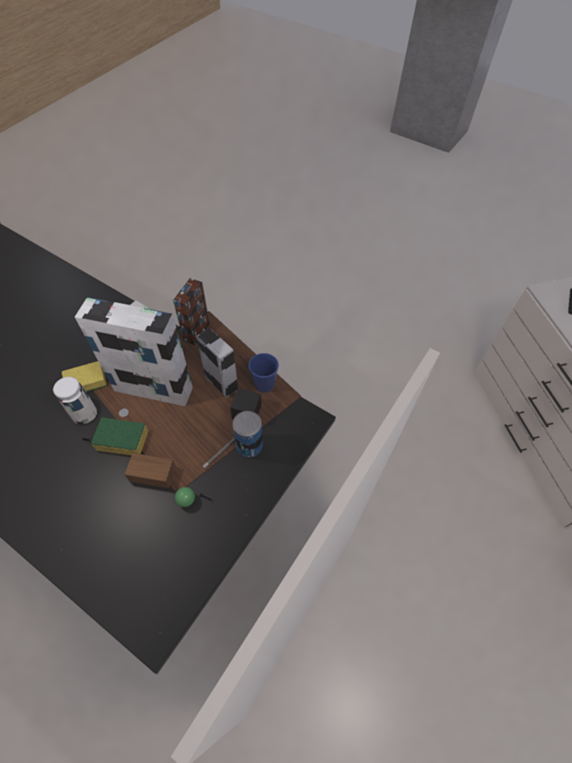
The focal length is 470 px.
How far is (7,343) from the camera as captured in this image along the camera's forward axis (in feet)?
4.390

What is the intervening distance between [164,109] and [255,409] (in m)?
3.618

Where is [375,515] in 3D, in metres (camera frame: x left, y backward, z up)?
(-0.380, -1.996, -0.571)

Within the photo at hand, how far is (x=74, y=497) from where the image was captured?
43.02 inches

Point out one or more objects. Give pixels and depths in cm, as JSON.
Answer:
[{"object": "box", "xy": [217, 362], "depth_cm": 112.9}]

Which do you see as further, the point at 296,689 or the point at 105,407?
the point at 296,689

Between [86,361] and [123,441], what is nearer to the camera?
[123,441]

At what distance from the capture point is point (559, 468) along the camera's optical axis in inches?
75.66

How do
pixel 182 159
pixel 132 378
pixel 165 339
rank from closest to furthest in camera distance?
pixel 165 339
pixel 132 378
pixel 182 159

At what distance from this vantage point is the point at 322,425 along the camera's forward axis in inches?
47.67

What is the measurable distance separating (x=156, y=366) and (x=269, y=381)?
0.285 metres

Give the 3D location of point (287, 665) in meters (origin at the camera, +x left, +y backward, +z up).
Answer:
(-0.007, -1.687, -1.026)

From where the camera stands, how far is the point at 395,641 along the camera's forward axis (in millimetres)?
1735

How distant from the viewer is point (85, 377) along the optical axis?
123.3 cm

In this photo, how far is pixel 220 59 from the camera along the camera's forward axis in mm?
4322

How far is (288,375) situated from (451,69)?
246.1 cm

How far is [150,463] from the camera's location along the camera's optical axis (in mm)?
1094

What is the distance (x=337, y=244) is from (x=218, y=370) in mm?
2035
